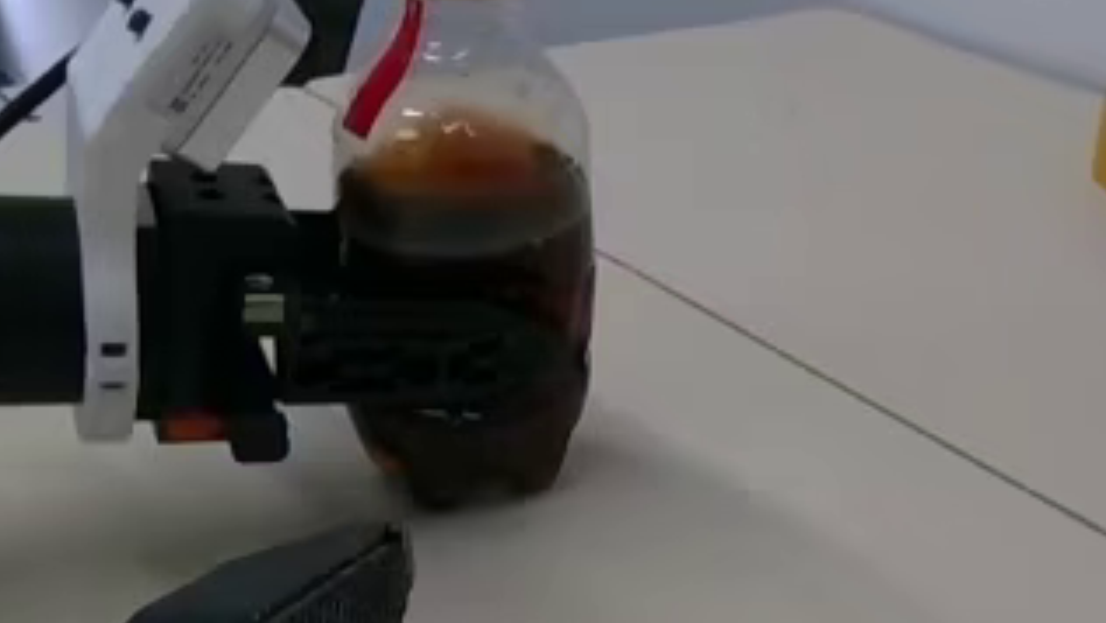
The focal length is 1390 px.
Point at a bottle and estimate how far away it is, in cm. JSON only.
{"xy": [463, 204], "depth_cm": 32.8}
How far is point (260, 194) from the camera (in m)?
0.320
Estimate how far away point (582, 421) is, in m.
0.412
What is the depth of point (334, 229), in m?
0.330
